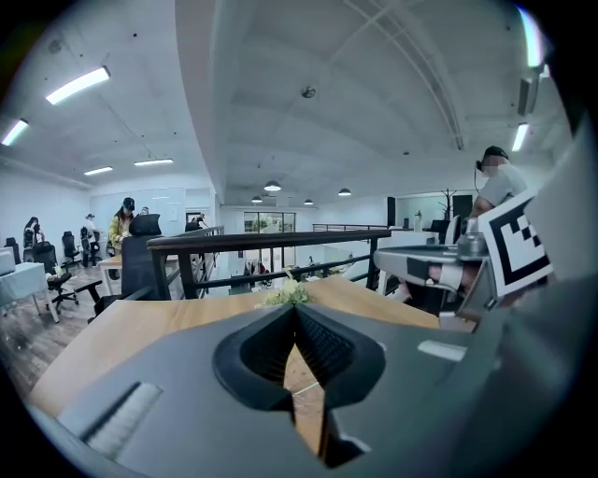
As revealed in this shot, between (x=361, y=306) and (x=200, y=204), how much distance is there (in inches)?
214.88

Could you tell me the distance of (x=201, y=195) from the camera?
4.326 metres

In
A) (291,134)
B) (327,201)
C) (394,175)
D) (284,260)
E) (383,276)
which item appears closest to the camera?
(383,276)

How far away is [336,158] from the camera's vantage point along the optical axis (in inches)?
187.38

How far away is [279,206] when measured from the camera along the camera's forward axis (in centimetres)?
682.2

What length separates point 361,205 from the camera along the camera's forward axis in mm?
5963

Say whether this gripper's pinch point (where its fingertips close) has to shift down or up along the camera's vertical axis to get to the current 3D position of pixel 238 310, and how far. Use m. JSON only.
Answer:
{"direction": "down", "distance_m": 0.234}

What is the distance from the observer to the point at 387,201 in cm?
522.1

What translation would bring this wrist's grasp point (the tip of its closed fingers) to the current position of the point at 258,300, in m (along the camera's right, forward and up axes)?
(-0.174, 0.464, -0.224)

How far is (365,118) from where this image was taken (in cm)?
257.5

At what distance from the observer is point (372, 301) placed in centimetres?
53.3

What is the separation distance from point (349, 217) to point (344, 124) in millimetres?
4105

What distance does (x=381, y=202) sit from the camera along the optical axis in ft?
17.481

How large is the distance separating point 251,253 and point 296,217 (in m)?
3.268

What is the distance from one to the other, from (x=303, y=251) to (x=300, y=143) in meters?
6.954

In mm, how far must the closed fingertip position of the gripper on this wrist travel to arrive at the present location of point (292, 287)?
458

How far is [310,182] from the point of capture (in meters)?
6.972

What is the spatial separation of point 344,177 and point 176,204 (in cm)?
702.9

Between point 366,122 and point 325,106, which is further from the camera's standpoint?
point 366,122

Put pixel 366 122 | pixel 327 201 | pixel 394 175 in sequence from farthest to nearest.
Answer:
pixel 327 201 > pixel 394 175 > pixel 366 122

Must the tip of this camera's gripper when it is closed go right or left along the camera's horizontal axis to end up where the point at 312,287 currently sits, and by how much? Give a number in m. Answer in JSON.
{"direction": "right", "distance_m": 0.075}

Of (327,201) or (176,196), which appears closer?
(176,196)

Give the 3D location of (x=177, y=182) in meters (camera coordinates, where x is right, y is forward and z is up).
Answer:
(-4.146, 3.858, 1.886)

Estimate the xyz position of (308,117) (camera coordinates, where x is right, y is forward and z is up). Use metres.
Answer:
(0.291, 2.753, 2.844)

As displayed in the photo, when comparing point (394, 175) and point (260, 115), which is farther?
point (394, 175)

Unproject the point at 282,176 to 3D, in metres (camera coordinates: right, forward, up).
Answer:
(-0.675, 6.536, 2.912)

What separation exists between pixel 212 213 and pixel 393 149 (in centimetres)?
643.3
